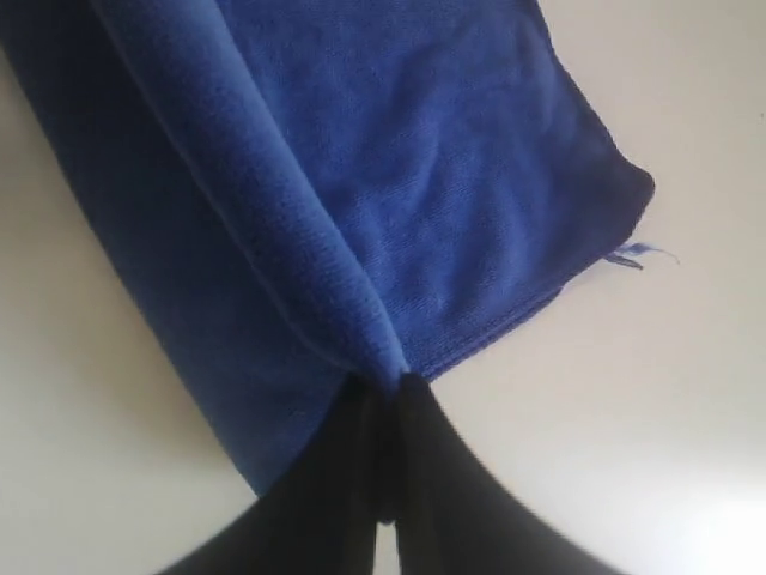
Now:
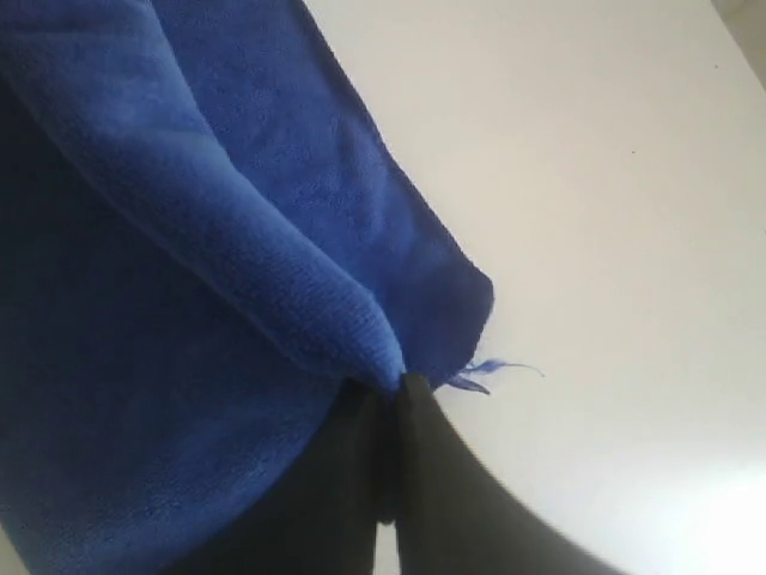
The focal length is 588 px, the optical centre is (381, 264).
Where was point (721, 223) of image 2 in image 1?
out of view
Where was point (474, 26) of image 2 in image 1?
out of view
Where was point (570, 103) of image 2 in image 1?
[715, 53]
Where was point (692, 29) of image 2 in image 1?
out of view
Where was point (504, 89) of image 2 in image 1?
[662, 26]
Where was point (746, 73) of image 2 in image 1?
out of view
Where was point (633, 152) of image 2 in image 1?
out of view
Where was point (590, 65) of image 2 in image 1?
[736, 23]
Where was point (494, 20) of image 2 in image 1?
out of view
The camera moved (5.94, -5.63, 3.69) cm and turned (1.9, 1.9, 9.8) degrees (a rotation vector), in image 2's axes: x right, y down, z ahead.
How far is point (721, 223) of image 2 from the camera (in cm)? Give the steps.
In image 1: out of view, so can't triangulate
Depth ~ 35.3 cm
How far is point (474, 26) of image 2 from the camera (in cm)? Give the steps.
In image 1: out of view, so can't triangulate
Depth ~ 31.3 cm
